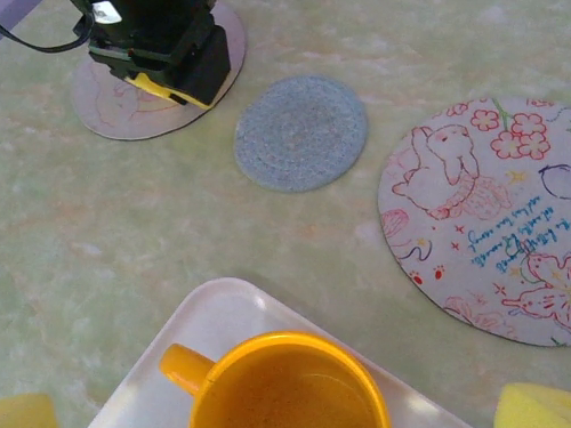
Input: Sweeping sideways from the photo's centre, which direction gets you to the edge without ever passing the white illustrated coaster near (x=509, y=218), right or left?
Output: left
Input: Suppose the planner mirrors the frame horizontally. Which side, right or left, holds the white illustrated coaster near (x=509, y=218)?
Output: left
